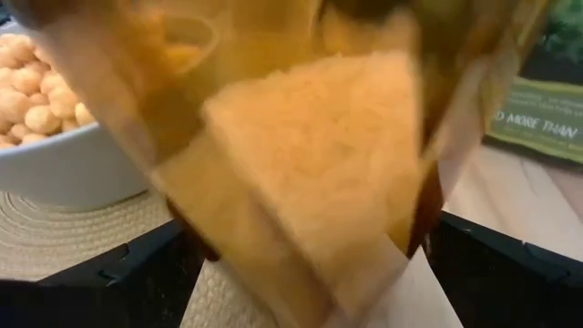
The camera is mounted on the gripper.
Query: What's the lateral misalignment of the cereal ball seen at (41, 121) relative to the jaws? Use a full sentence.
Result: The arm's lateral step to align the jaws with the cereal ball seen at (41, 121) is 11.0 centimeters left.
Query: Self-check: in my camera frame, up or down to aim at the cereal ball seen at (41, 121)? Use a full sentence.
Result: To point right at the cereal ball seen at (41, 121), the image-frame shift for the gripper is up.
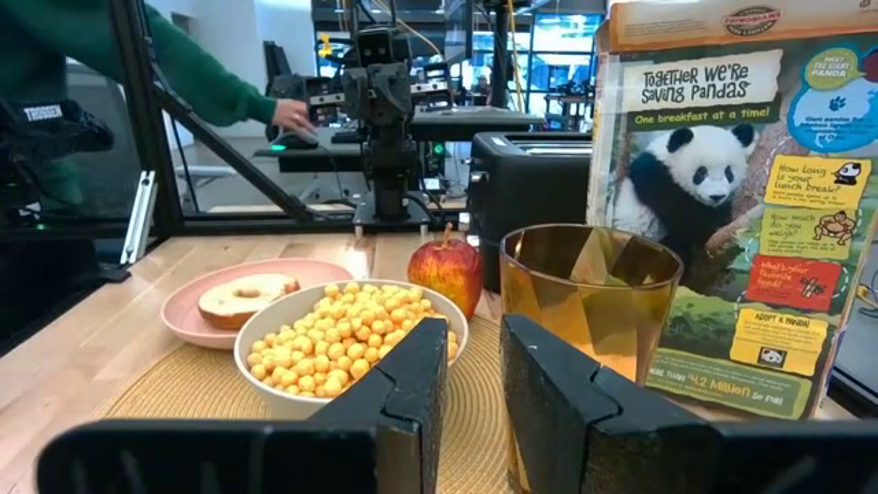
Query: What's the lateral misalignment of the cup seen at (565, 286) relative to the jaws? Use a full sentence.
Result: The arm's lateral step to align the jaws with the cup seen at (565, 286) is 4.8 centimeters right.
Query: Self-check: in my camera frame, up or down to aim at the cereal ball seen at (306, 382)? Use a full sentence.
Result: To point right at the cereal ball seen at (306, 382), the image-frame shift for the gripper is down.
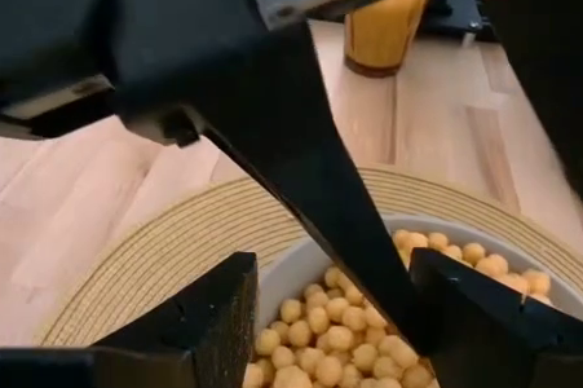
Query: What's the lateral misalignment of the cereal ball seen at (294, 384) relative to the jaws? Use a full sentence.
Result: The arm's lateral step to align the jaws with the cereal ball seen at (294, 384) is 1.1 centimeters left.
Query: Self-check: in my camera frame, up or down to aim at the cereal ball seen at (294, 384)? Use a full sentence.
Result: To point right at the cereal ball seen at (294, 384), the image-frame shift for the gripper is down.
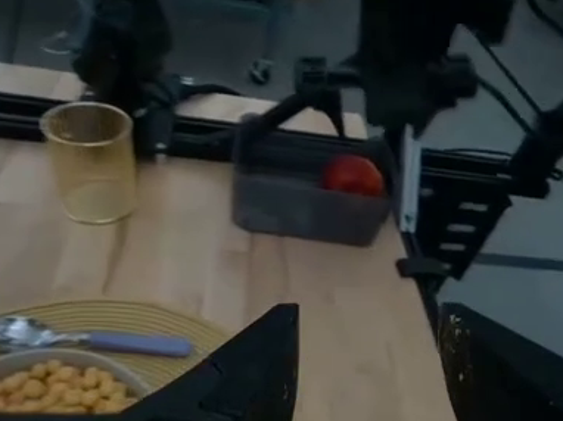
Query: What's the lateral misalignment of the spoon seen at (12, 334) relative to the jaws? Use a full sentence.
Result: The arm's lateral step to align the jaws with the spoon seen at (12, 334) is 27.5 centimeters left.
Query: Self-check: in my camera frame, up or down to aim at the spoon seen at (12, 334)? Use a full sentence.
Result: To point right at the spoon seen at (12, 334), the image-frame shift for the gripper is down.
